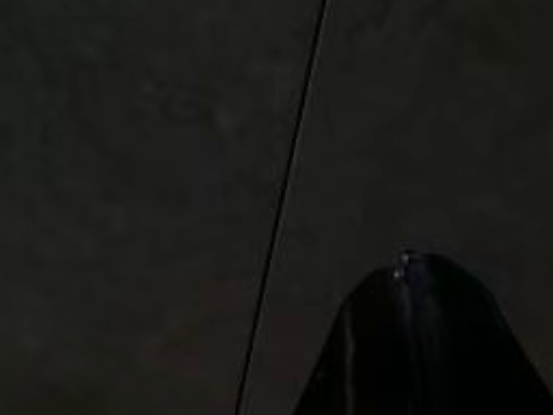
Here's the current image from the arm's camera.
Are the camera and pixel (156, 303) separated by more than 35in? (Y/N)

N

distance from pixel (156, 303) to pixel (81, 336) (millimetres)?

53mm

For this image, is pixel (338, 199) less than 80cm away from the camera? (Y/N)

Y

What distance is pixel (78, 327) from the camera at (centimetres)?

48.4cm

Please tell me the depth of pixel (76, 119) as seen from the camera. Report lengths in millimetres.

348mm

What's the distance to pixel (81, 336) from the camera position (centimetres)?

49.1cm

